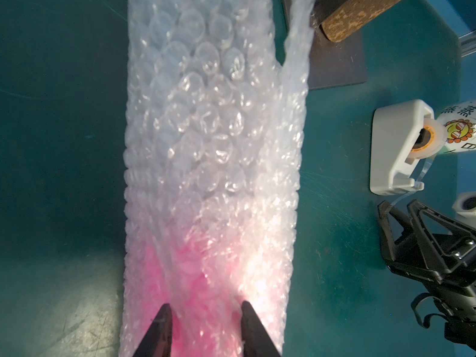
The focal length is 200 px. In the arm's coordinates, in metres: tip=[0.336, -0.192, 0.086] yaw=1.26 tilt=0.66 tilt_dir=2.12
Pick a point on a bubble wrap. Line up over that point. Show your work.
Bubble wrap: pixel (217, 110)
Where the gripper would land: (208, 294)
Error right in the image ≈ -0.006 m, after correcting for the viewing angle (in raw pixels, the point is right of the landing spot)
Error up in the image ≈ 0.075 m
Image right, in the arm's axes = (cos(yaw), sin(yaw)) = (cos(1.26), sin(1.26)) = (0.306, 0.952)
Image up, in the arm's axes = (-sin(yaw), cos(yaw)) = (-0.952, 0.306)
Move = error right × image right + error up × image up = -0.006 × (0.306, 0.952) + 0.075 × (-0.952, 0.306) = (-0.073, 0.017) m
Target = tip + move = (0.336, -0.192) + (-0.073, 0.017) = (0.263, -0.175) m
Distance to move = √((-0.073)² + 0.017²) = 0.075 m
Lined up before the move (within 0.02 m)? 0.075 ≥ 0.02, so no
